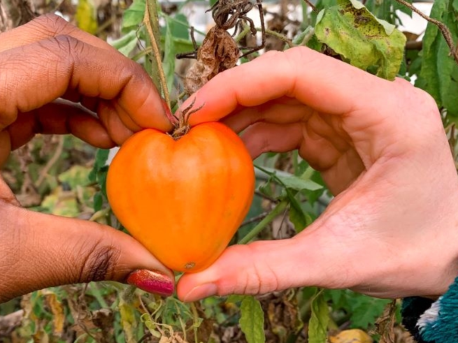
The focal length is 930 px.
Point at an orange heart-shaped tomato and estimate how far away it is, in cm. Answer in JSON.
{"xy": [182, 193], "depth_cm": 40.7}
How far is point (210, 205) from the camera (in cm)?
41.2
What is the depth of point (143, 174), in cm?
41.3
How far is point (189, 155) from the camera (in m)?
0.412
